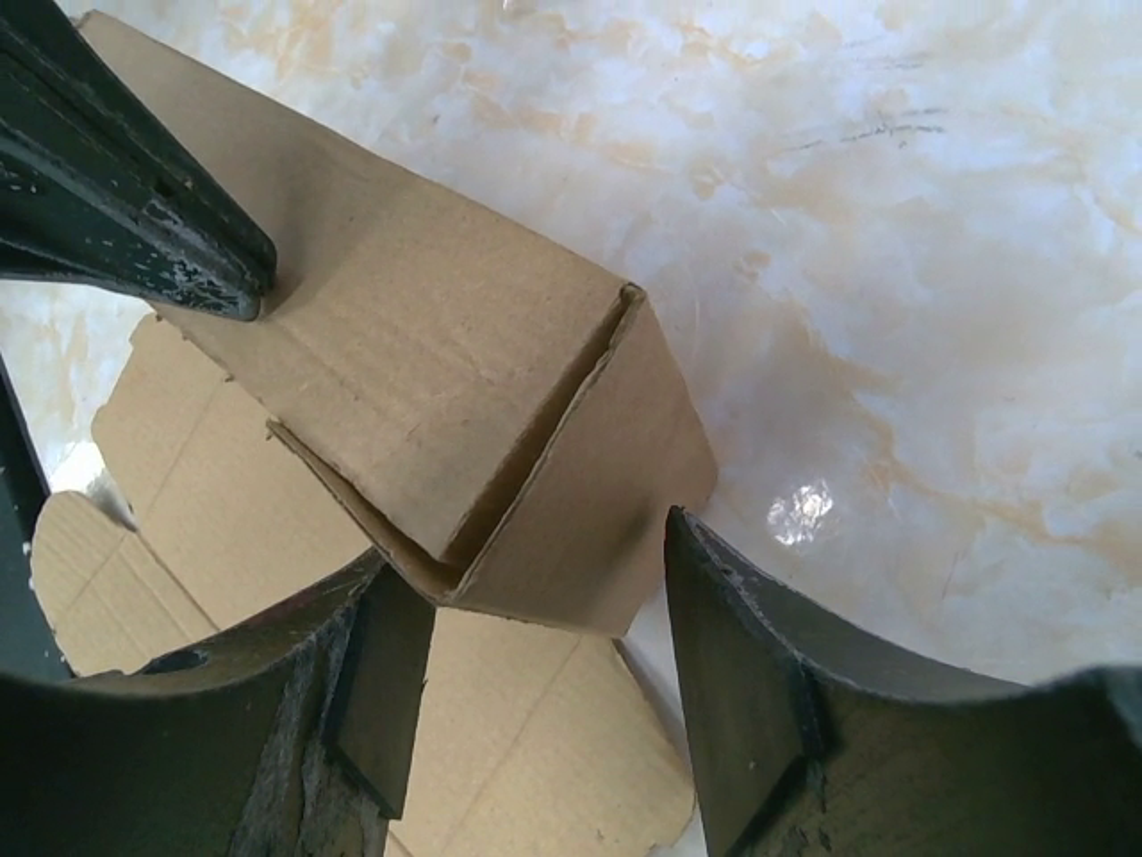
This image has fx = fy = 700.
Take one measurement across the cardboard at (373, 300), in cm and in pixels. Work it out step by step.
Real size ≈ 5.0 cm
Edge pixels: (294, 448), (435, 185)
Apparent size = √((435 − 294)² + (448 − 185)²) = 298 px
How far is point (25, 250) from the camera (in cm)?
11.3
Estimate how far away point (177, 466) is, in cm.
26.3
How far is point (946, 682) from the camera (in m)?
0.067
